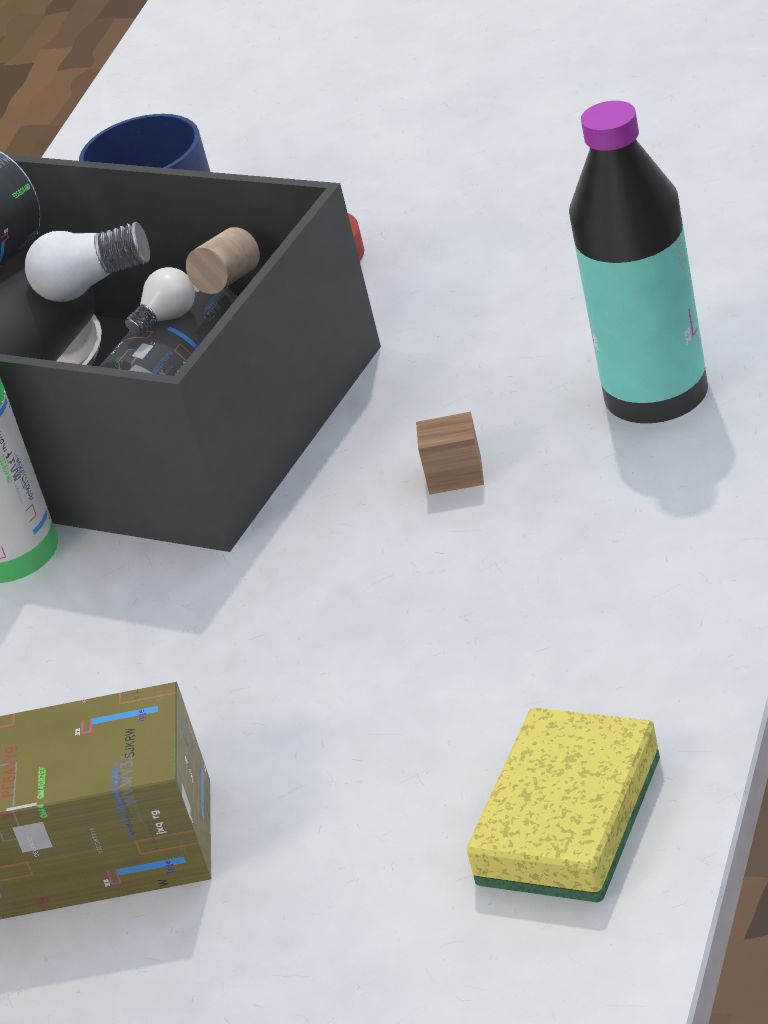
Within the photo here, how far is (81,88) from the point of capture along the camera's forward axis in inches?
147.64

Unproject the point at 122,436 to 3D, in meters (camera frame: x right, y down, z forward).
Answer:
(-0.147, -0.042, 1.488)

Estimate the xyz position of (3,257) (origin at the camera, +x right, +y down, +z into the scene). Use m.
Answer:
(-0.232, -0.155, 1.616)

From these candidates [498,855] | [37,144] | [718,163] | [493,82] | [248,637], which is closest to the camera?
[498,855]

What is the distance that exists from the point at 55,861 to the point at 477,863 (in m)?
0.208

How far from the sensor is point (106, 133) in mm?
1727

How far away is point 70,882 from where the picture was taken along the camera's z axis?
1.304 m

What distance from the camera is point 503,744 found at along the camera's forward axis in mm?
1343

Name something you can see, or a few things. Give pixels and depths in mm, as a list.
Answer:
- sponge (564,804): 1264 mm
- bottle (635,274): 1462 mm

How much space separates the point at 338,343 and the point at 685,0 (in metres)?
0.478

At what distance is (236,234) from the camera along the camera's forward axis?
5.211ft

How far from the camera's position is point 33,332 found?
1588 millimetres

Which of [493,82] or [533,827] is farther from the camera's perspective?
[493,82]

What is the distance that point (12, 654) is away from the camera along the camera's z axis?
147.9 cm

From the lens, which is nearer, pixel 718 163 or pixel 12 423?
pixel 12 423

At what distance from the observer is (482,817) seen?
126.9 cm

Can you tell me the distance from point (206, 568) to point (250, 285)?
6.39 inches

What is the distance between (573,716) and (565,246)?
0.464m
